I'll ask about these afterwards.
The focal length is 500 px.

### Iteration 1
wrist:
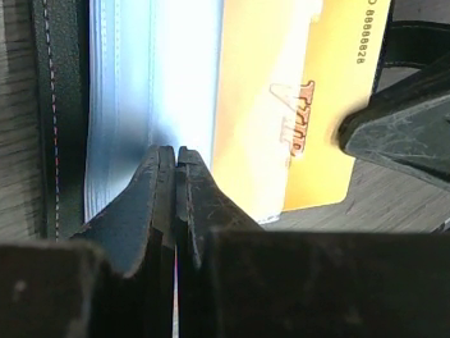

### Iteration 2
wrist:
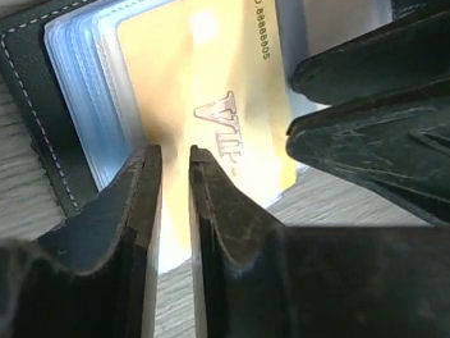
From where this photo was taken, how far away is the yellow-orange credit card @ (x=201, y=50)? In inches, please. 6.0 inches.
